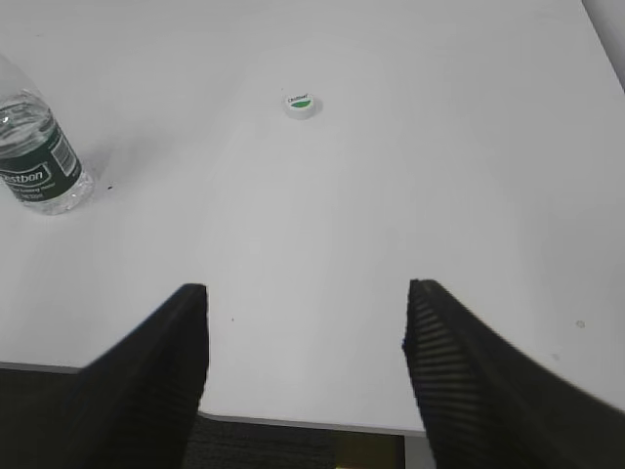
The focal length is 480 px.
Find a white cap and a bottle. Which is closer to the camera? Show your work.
White cap: pixel (298, 106), depth ≈ 47.7 cm
Bottle: pixel (42, 170), depth ≈ 37.3 cm
Comparison: 37.3 < 47.7
Answer: bottle
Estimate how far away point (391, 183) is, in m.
0.43
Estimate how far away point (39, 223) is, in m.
0.40
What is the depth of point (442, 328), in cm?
9.4
